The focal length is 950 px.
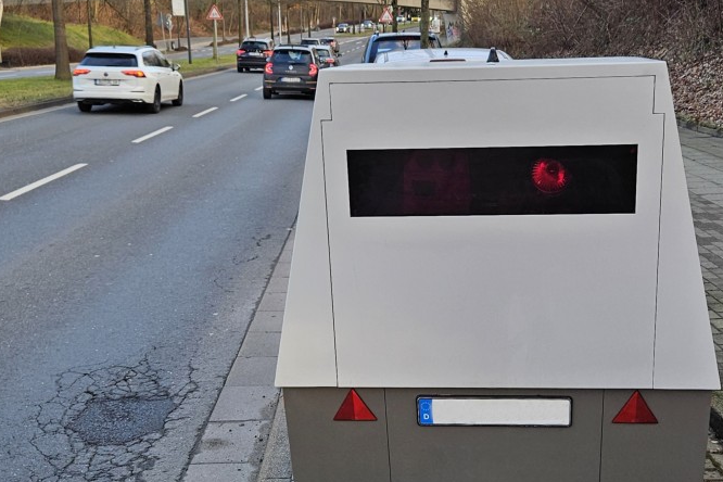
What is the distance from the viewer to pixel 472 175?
10.7 ft

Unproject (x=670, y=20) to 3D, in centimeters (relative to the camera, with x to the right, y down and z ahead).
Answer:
(725, -518, 2259)

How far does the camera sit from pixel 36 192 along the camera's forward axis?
12097mm

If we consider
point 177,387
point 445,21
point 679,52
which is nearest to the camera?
point 177,387

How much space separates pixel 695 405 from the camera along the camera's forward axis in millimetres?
3343

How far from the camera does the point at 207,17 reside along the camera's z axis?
55.8 m

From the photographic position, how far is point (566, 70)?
320cm

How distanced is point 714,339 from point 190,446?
3.05 metres

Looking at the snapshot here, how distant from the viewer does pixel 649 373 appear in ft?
10.8

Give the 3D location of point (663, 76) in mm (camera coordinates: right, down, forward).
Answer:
(1001, -544, 3179)

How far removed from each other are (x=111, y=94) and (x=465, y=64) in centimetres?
2140

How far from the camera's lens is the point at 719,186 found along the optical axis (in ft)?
37.6

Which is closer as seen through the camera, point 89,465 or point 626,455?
point 626,455

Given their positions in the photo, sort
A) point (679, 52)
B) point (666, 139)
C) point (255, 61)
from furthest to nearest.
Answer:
point (255, 61) → point (679, 52) → point (666, 139)

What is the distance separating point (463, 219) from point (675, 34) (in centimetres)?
2068

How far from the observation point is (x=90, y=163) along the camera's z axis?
1485 cm

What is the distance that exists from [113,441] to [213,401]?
66 centimetres

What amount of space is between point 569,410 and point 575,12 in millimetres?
26711

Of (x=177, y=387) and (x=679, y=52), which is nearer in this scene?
(x=177, y=387)

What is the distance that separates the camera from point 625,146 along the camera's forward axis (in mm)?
3188

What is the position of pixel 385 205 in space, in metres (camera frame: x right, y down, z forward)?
(0.08, -0.12, 3.28)

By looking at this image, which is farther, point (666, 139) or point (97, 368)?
point (97, 368)

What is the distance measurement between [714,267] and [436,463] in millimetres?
4570
